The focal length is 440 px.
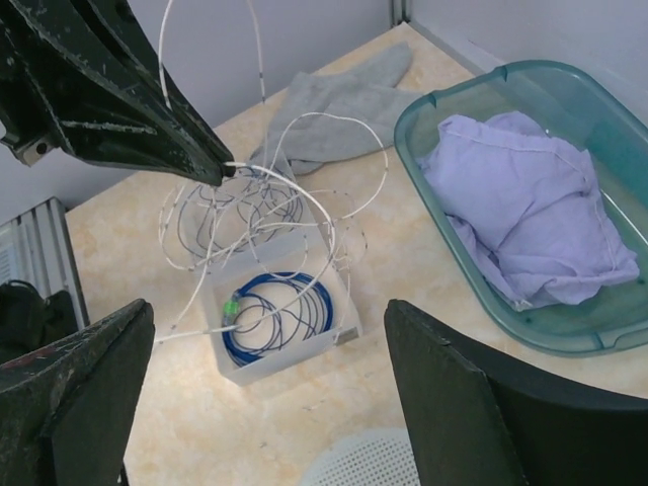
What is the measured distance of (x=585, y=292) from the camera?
454 mm

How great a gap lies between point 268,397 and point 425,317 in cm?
43.8

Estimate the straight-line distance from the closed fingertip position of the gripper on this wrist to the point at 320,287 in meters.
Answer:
0.426

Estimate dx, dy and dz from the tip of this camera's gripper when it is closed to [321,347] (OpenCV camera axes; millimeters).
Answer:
(14, 102, 370)

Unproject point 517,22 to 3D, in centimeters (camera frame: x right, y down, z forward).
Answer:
(26.6, -30.5, 62.9)

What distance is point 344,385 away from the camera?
512mm

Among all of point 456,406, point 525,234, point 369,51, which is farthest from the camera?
point 369,51

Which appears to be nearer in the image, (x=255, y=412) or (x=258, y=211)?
(x=255, y=412)

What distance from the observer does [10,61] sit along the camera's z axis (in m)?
0.167

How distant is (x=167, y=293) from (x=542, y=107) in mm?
574

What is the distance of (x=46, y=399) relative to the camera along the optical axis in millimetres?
74

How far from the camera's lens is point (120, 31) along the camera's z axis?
17.8cm

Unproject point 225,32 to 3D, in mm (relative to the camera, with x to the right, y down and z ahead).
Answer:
(-162, -344, 703)

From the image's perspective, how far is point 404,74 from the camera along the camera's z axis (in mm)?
742

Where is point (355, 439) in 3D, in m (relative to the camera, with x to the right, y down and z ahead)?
(0.030, 0.188, 0.420)

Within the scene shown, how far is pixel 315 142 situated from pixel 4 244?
1.885ft

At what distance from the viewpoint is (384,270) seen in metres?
0.575

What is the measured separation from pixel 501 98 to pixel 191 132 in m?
0.538

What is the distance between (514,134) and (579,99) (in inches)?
4.73

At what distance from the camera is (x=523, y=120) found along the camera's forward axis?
59.1 centimetres

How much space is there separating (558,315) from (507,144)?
0.200 meters

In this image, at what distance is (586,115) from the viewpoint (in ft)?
1.873

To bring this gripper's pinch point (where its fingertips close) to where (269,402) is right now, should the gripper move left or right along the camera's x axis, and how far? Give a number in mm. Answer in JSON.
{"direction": "left", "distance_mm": 47}

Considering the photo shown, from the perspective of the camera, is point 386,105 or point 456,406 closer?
point 456,406

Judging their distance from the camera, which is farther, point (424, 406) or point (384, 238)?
point (384, 238)

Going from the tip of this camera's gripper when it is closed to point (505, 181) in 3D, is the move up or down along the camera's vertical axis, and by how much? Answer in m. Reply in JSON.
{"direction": "up", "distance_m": 0.089}

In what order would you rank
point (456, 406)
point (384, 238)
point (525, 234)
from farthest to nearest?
point (384, 238)
point (525, 234)
point (456, 406)
